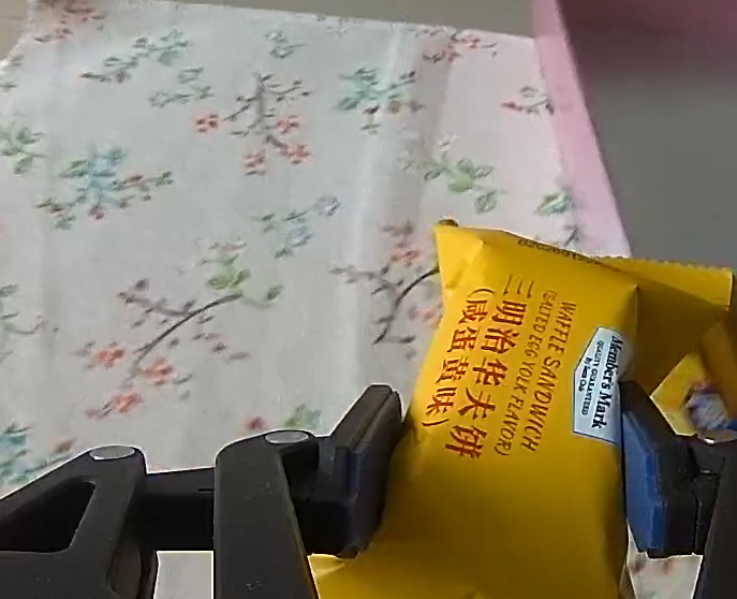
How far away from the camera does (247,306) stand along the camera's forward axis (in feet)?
0.941

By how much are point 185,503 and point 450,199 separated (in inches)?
9.11

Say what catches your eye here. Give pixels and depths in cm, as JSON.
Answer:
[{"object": "waffle sandwich packet", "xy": [524, 380], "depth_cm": 13.2}, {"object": "floral cloth", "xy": [164, 199], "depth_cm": 31.5}]

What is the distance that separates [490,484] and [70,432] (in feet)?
0.603

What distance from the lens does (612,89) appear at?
343 millimetres

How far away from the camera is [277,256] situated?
29.9 cm

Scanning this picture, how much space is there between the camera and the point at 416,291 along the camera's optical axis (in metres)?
0.288

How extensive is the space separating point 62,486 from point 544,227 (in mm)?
243

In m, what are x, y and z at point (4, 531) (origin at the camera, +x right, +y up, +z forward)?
(-0.042, -0.027, 0.082)

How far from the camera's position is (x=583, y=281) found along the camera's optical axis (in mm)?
145

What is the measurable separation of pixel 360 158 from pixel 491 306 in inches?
7.58

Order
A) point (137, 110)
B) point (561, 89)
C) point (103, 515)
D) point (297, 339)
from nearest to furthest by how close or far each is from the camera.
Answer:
point (103, 515) → point (297, 339) → point (561, 89) → point (137, 110)

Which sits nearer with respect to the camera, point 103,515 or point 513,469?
point 103,515

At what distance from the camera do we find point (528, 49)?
0.366 m

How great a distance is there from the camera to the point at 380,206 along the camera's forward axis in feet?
1.018

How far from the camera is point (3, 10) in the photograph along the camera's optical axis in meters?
0.921

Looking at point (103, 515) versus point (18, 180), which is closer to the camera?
point (103, 515)

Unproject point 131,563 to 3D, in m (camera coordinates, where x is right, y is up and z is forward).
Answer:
(-0.027, -0.029, 0.084)
